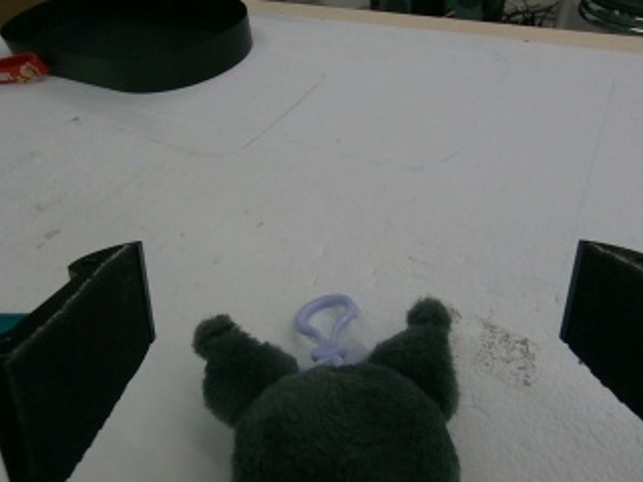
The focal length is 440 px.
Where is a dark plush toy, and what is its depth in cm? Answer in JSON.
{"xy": [336, 424], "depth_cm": 11.3}
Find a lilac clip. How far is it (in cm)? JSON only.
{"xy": [328, 354], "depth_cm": 18.0}
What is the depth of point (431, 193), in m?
0.24
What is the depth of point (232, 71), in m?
0.39
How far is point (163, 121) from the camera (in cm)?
33.8
